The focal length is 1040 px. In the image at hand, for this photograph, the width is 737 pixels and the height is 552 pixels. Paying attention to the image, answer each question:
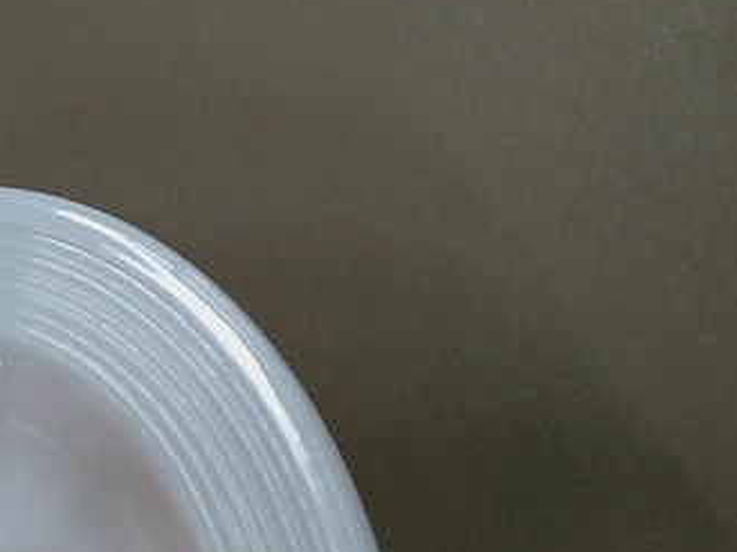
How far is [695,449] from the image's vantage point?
0.592 feet

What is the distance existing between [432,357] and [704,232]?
2.09 inches

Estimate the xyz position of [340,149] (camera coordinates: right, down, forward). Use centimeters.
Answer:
(-0.6, -2.7, 22.2)

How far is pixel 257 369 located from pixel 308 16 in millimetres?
100

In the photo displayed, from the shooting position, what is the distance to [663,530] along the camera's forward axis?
17.8 cm

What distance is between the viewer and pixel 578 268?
19.7cm

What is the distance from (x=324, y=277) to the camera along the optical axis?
0.702 ft

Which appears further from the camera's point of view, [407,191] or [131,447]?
[407,191]

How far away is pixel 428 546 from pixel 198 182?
9.5 centimetres

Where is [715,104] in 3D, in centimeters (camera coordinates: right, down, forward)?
(6.2, -3.1, 19.8)

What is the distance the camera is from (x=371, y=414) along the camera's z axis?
20.1 centimetres

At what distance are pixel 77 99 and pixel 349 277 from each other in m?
0.090

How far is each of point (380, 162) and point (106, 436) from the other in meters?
0.079

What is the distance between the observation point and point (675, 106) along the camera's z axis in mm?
200

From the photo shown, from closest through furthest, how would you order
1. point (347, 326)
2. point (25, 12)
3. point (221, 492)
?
point (221, 492) < point (347, 326) < point (25, 12)

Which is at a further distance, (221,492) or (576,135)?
(576,135)

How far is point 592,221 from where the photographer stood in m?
0.199

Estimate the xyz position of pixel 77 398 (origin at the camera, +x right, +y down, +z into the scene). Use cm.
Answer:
(-5.4, 2.3, 18.9)

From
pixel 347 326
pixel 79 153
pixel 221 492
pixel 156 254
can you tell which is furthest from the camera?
pixel 79 153

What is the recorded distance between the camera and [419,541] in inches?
7.51

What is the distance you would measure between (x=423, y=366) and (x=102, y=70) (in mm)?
114

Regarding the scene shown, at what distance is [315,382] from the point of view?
20.8cm
